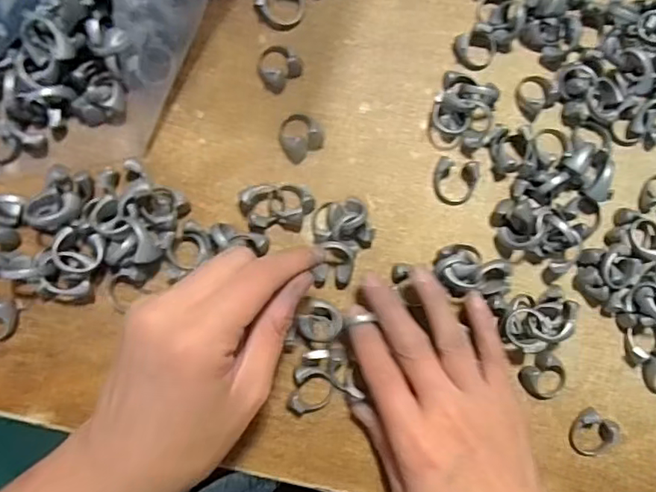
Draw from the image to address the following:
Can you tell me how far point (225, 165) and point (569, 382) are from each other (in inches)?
8.99

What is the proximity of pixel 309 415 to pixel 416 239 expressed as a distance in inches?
4.48

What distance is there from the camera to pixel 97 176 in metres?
0.312

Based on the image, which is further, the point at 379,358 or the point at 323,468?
the point at 323,468

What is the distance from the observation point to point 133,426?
222mm

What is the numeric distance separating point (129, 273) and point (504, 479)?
21.5 centimetres

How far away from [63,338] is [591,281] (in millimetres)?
284

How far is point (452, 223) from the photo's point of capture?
1.012 ft

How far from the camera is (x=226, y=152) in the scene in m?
0.317

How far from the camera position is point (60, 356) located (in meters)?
0.310

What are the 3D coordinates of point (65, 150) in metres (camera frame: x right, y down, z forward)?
(-0.137, -0.050, 0.320)

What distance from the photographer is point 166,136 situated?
0.319 meters

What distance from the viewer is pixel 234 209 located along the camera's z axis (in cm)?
31.3

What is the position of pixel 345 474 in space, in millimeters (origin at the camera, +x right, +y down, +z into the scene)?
(11, 125, 298)

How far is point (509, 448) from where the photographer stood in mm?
261

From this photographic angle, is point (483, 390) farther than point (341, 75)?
No

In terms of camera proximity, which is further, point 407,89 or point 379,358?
point 407,89

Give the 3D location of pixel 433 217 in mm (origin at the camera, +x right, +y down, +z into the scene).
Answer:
(61, -16, 310)

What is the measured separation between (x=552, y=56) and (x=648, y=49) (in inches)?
2.10

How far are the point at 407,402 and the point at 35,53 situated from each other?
0.252 metres

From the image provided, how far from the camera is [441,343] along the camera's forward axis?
0.267m
